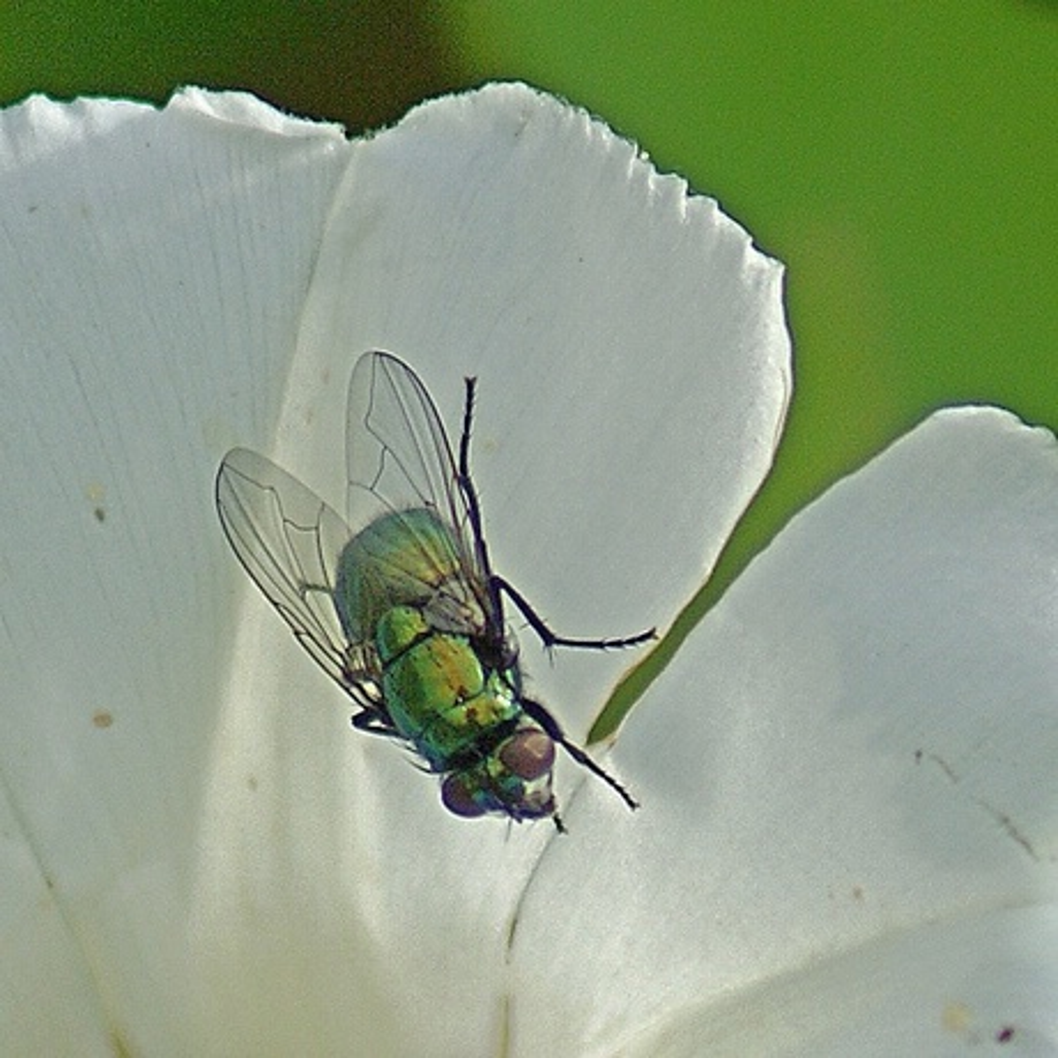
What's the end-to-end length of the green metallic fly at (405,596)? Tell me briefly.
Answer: Around 0.4 in, longest side.
